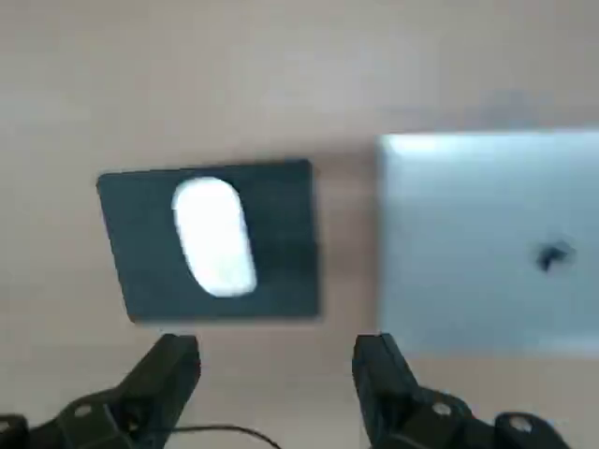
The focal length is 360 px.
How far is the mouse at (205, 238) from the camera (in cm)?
33.3
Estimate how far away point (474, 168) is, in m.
0.304
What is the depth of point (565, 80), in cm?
28.9
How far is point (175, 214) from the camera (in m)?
0.343
